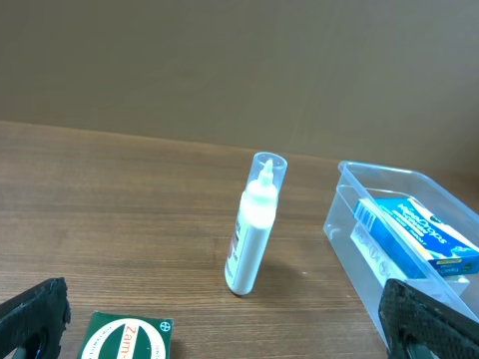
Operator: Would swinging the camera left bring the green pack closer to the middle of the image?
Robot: yes
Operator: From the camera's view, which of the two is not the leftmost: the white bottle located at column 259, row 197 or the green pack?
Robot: the white bottle
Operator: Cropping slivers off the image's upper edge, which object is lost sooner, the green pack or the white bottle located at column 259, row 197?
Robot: the white bottle
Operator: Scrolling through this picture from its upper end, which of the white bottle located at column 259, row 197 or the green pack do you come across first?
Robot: the white bottle
